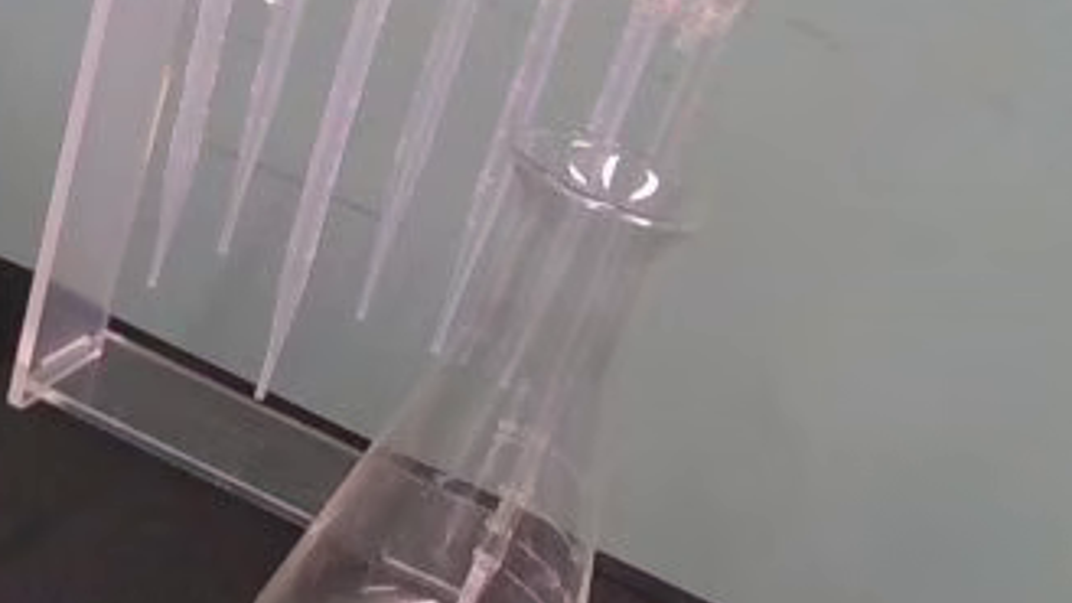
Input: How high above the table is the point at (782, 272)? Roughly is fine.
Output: 35 millimeters
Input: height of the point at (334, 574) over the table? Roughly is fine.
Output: 36 millimeters
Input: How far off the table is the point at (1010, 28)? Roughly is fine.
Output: 178 millimeters
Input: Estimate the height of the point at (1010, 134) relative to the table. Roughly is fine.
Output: 137 millimeters
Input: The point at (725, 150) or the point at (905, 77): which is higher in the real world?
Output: the point at (905, 77)
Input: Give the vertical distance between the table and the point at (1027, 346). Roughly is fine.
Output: 52 millimeters
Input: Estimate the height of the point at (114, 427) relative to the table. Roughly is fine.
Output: 0 millimeters
